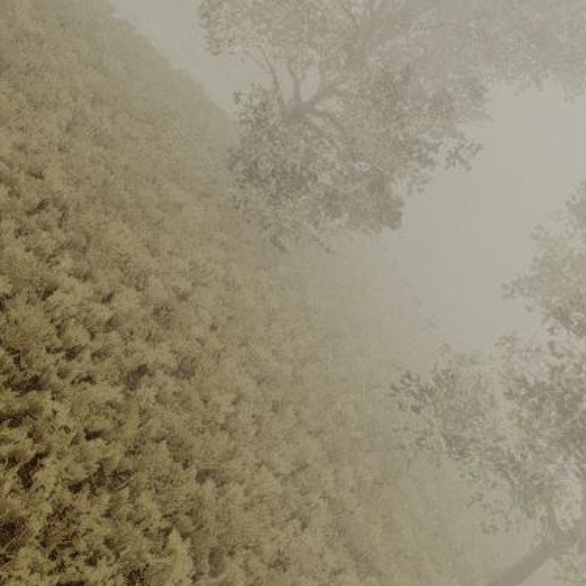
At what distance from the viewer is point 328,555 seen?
987cm

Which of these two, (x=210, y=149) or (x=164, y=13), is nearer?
(x=210, y=149)

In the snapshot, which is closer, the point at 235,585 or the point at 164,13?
the point at 235,585

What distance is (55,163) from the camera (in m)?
9.62

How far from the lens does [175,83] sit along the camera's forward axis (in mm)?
20474

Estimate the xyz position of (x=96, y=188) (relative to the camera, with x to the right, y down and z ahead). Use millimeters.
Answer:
(-4355, -2352, 10838)

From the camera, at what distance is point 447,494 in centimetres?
1738

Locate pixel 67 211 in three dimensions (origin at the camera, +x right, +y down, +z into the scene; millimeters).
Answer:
(-4339, -1606, 9530)

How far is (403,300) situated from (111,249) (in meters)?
28.5

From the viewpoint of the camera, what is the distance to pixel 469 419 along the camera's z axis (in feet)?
49.2

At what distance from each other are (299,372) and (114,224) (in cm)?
636

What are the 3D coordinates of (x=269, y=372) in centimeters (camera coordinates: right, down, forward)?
(-54, 174, 1199)

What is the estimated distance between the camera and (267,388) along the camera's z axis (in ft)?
38.6

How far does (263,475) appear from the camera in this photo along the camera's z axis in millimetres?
9635

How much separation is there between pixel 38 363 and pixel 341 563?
6864 millimetres

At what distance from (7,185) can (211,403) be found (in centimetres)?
534

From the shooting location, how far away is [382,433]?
15244 mm

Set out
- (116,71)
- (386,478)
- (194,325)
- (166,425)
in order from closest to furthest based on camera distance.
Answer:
(166,425), (194,325), (386,478), (116,71)

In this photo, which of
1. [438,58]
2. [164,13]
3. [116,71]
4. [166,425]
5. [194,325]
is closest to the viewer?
[166,425]

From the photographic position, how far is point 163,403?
8.83m

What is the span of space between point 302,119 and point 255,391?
11.3m

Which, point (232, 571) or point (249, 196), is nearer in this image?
point (232, 571)
